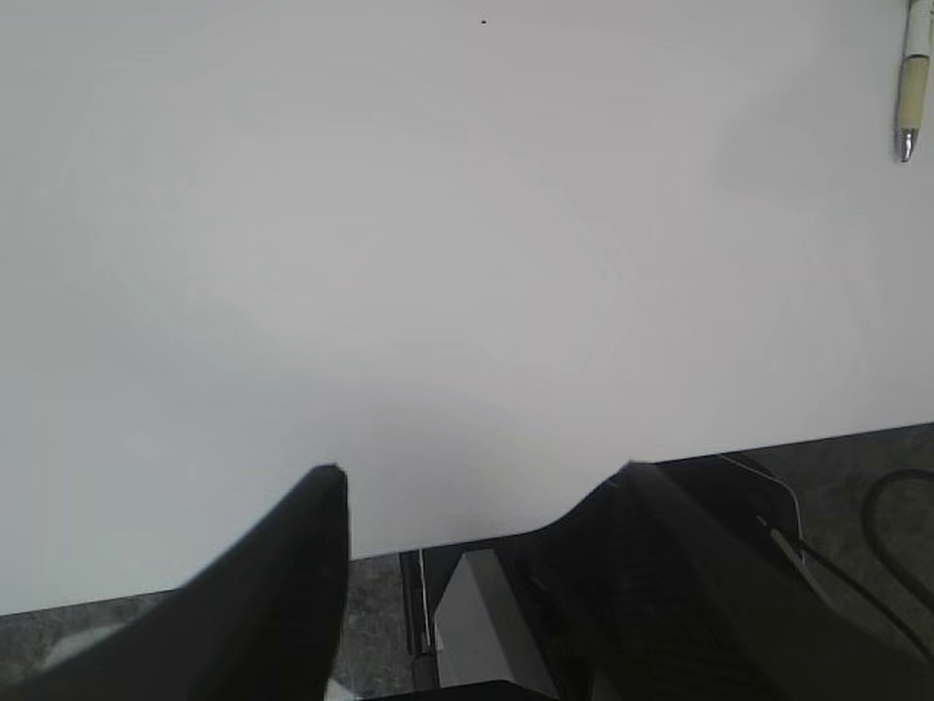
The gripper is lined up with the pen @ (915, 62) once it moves 222mm to the right and 66mm up.
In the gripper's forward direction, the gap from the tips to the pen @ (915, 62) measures 289mm.
